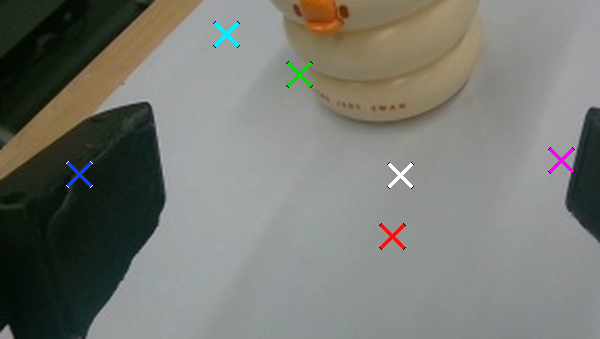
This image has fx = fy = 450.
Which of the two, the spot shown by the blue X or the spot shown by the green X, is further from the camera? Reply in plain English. Between the spot shown by the blue X and the spot shown by the green X, the one lying at greater depth is the spot shown by the green X.
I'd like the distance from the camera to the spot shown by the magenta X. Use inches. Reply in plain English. The range from the camera to the spot shown by the magenta X is 8.0 inches.
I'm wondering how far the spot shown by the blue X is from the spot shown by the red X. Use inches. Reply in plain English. The distance from the spot shown by the red X to the spot shown by the blue X is 6.4 inches.
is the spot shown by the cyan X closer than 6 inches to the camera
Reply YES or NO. NO
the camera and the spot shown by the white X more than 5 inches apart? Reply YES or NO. YES
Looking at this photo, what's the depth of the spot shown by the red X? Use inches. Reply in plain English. The spot shown by the red X appears at a camera distance of 8.4 inches.
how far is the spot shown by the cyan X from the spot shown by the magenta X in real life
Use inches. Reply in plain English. The real-world distance between the spot shown by the magenta X and the spot shown by the cyan X is approximately 10.2 inches.
